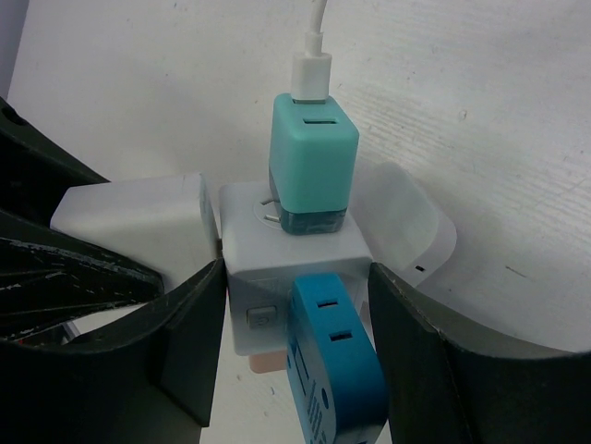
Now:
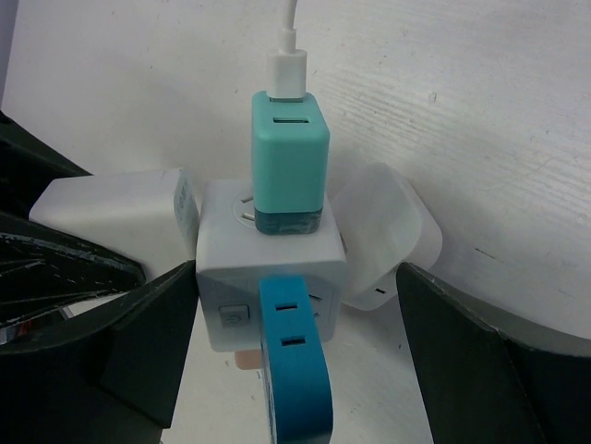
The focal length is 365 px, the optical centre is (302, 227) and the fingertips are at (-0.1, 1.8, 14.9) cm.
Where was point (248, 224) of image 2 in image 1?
[273, 225]
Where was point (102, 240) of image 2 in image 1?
[126, 249]
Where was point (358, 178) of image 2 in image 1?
[379, 190]
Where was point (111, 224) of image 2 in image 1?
[137, 231]
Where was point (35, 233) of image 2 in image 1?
[59, 243]
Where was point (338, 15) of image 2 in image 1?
[365, 30]
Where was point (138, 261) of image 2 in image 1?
[159, 271]
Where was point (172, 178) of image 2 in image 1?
[194, 183]
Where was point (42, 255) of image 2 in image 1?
[64, 266]
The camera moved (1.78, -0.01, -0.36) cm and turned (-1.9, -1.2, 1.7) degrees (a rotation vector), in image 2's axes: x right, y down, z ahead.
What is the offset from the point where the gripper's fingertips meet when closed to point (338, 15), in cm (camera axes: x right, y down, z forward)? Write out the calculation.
In image 1: (365, 30)
Lens distortion: small
Without the rotation = (365, 30) rotated by (1.9, 1.2, -1.7) degrees = (368, 11)
Shift in x = 368 - 338 = 30 px
Pixels from centre = 368 - 302 = 66 px
Depth = (focal length × move right - pixels from centre × move ahead) / shift = (365 × 1.78 - 66 × (-0.36)) / 30 = (649.7 - (-23.76)) / 30 = 673.46 / 30 = 22.4 cm
Right of the camera ≈ 2.2 cm
Down from the camera ≈ -13.2 cm
Offset = (right, down, depth) - fingertips = (2.2, -13.2, 22.4) - (-0.1, 1.8, 14.9) = (2.3, -15.0, 7.5) cm
If I closed now, would that point be between the fingertips? no
